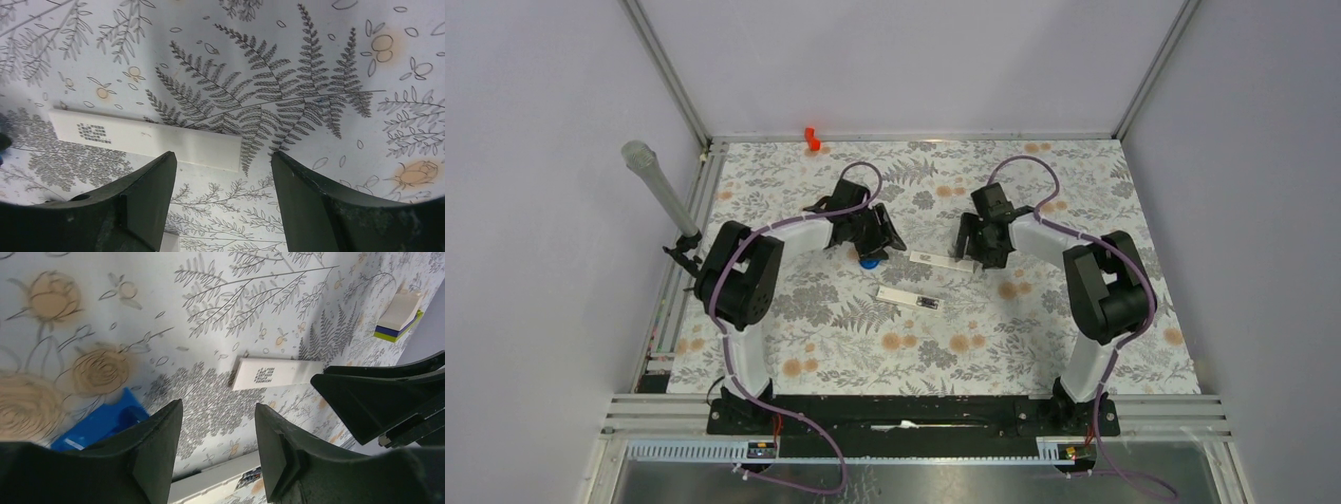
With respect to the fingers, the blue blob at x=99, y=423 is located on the left.
